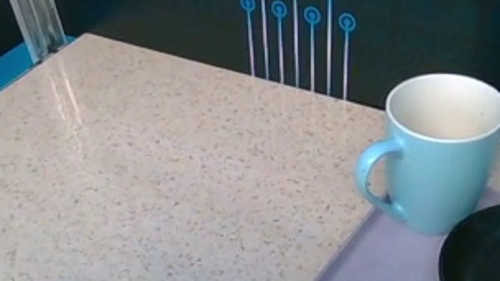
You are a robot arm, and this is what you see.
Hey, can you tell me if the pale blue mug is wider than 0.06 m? Yes.
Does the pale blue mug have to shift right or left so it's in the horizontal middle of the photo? Left.
